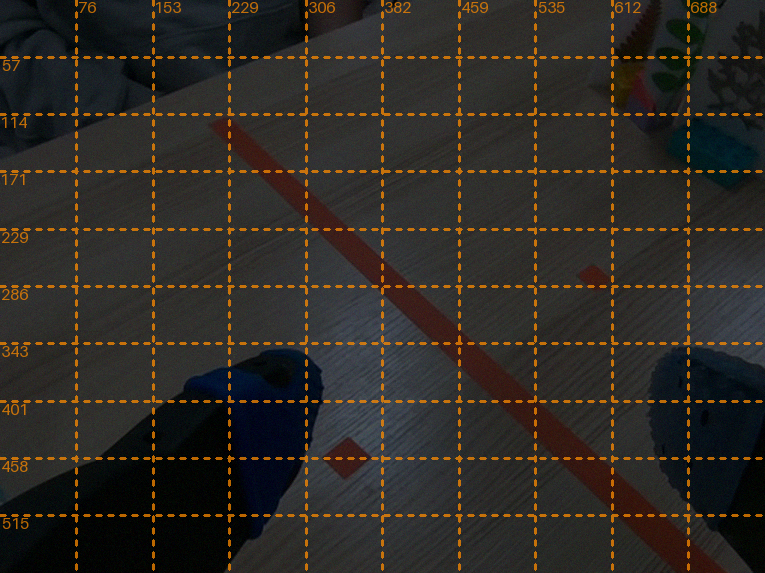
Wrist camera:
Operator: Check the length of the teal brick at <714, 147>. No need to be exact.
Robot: I'd guess 0.07 m.
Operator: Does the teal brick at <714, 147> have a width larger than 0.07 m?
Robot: no
